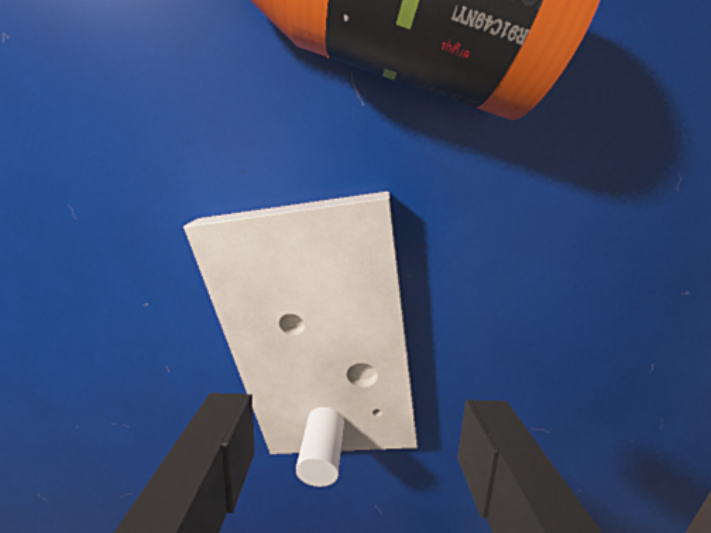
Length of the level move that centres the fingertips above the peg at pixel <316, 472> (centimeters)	8.8
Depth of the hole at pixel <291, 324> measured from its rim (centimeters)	0.7
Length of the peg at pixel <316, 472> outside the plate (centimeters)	3.5
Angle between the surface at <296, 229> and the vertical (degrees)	90
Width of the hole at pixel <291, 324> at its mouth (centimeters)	1.5
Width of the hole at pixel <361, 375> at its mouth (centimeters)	1.9
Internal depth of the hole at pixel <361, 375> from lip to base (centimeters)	0.6
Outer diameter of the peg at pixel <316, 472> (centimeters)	2.3
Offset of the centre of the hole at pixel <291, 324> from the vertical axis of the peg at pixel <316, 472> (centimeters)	7.6
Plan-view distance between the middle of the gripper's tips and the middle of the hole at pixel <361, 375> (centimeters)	4.5
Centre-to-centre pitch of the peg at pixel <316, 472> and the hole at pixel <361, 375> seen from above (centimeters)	4.6
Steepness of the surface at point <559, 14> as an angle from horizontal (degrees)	1
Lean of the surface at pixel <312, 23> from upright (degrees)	38
